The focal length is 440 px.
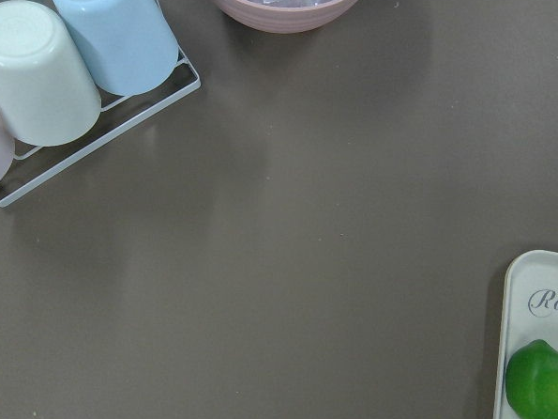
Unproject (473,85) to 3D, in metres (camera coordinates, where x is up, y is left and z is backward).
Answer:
(0.129, -0.202, -0.456)

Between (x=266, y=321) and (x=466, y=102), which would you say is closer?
(x=266, y=321)

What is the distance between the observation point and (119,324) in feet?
1.30

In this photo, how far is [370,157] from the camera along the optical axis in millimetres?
437

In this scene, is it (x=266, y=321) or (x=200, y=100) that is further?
(x=200, y=100)

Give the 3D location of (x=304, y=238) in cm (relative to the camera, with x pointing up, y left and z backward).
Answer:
(-2.8, -2.4, -42.0)

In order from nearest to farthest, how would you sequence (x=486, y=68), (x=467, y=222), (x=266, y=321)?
(x=266, y=321) < (x=467, y=222) < (x=486, y=68)

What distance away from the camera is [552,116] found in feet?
1.50

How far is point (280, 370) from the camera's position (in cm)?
40.0

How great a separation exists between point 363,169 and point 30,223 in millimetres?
323

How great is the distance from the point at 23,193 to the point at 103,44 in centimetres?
19.0

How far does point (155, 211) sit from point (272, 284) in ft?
0.43

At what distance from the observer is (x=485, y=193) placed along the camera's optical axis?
1.438 feet

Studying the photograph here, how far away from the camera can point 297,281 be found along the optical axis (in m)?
0.41

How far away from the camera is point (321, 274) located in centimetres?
41.6

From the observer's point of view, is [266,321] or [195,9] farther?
[195,9]

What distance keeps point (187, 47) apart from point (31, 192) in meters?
0.21

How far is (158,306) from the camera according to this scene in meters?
0.40

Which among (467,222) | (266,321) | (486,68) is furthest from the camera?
(486,68)

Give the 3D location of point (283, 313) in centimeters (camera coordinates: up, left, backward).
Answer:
(-9.7, -0.4, -40.8)

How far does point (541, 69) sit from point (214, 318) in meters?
0.43

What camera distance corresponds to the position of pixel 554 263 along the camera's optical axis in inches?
16.84

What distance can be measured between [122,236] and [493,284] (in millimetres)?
359
